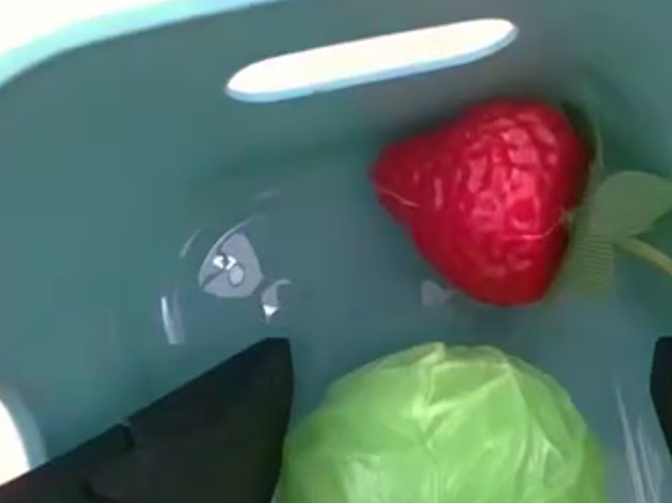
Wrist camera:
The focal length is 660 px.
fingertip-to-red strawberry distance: 31 mm
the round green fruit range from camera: 84 mm
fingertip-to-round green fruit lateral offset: 8 mm to the left
